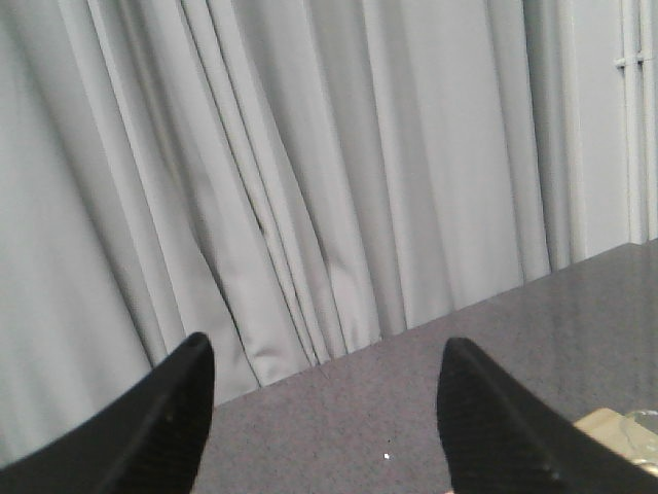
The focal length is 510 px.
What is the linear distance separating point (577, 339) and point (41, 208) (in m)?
0.71

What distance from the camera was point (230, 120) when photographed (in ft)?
2.10

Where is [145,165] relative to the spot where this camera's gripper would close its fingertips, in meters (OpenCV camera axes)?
(-0.219, -0.106, 0.489)

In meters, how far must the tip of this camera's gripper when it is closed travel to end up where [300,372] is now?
0.66

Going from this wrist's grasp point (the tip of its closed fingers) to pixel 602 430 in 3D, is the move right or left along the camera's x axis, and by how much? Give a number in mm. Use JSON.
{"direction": "right", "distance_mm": 276}

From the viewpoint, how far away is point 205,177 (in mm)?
661

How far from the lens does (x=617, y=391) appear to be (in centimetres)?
59.5

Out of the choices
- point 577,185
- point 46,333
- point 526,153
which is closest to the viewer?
point 46,333

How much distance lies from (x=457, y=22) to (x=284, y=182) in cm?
36.2

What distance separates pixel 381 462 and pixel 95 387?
0.37 m

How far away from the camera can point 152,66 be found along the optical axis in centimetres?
61.9

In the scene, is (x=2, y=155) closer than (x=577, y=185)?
Yes

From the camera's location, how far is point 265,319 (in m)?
0.71

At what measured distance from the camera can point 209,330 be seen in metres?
0.68

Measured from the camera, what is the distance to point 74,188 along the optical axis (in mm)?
608

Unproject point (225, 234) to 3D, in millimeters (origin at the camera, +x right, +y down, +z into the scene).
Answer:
(-139, 10, 678)

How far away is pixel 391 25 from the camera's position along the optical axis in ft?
2.34

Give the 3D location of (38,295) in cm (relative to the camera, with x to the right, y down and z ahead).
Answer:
(-34.2, 8.1, 60.1)

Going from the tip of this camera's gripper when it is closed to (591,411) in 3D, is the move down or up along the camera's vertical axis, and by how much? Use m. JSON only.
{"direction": "down", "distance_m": 0.173}

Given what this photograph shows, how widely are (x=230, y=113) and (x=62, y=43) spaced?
0.20 metres

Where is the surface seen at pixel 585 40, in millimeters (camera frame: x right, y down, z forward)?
(432, -314, 865)

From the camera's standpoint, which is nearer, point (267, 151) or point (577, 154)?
point (267, 151)

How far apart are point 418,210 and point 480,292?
213 mm

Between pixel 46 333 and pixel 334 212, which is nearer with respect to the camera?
pixel 46 333

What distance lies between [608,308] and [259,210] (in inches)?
21.47

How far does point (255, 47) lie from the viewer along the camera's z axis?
0.65m

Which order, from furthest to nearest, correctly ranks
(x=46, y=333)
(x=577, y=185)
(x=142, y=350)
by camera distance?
(x=577, y=185) > (x=142, y=350) > (x=46, y=333)
